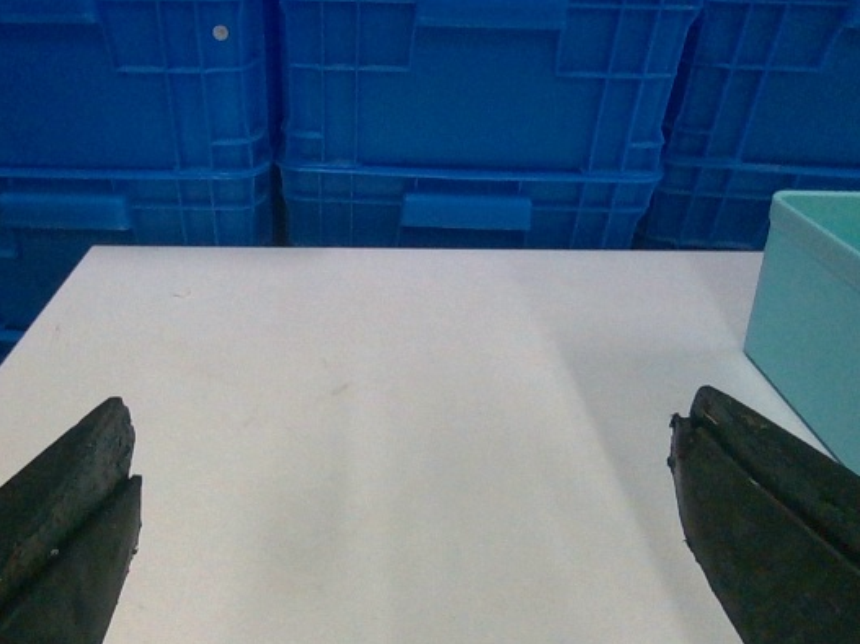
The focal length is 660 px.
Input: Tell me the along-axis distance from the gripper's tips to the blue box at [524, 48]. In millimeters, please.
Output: Roughly 426 mm ahead of the tips.
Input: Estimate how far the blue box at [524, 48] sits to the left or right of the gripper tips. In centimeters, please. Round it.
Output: Around 12 cm to the right.
